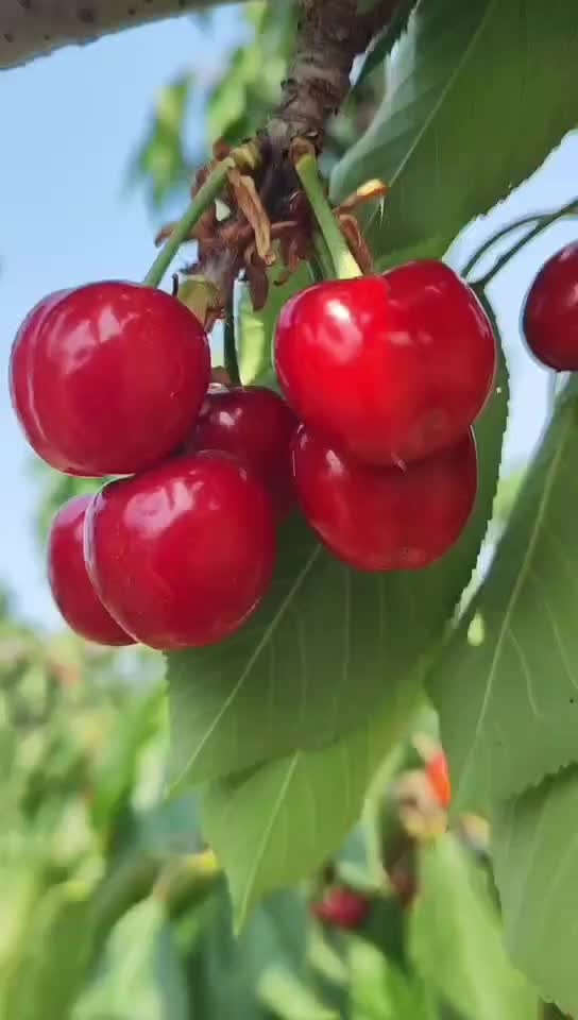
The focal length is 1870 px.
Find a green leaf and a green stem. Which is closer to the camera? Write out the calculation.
Green leaf: at (320, 645), depth ≈ 27.3 cm
Green stem: at (188, 221), depth ≈ 22.7 cm
Depths: 22.7 < 27.3
Closer to the camera: green stem
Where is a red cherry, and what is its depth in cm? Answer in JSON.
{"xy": [388, 360], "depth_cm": 21.0}
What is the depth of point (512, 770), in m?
0.256
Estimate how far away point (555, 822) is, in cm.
25.9
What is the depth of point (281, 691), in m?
0.271
